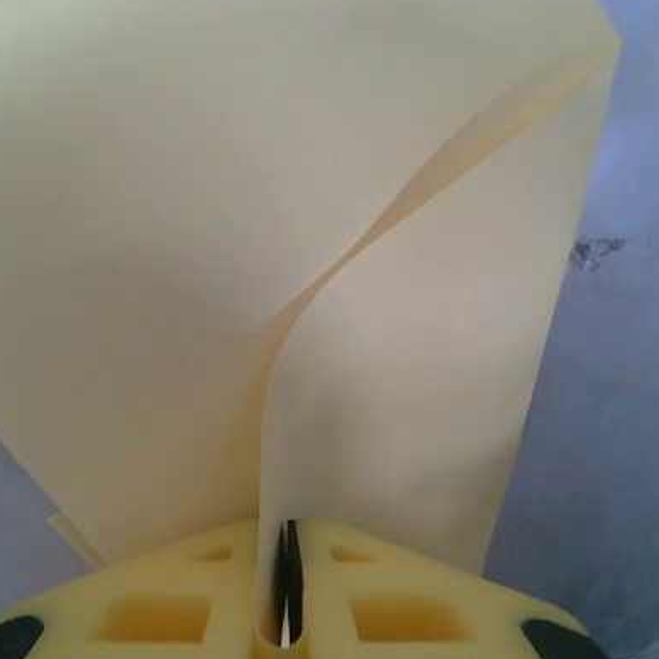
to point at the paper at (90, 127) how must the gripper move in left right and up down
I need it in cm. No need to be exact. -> 2 centimeters left and 6 centimeters up in the gripper's own frame.
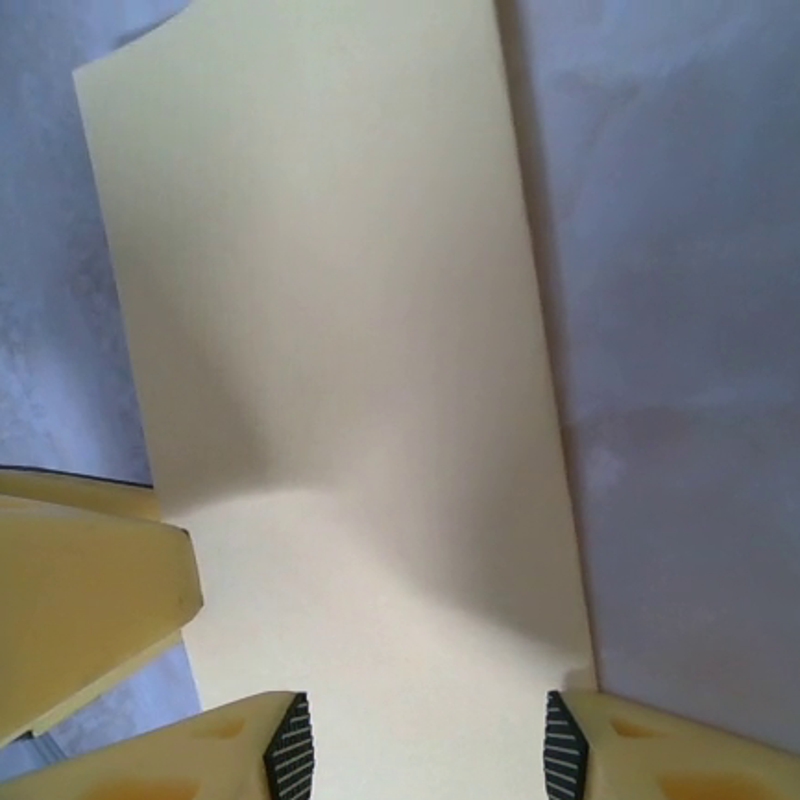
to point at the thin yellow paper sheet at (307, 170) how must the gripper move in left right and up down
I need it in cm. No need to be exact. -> 2 centimeters left and 6 centimeters up in the gripper's own frame.
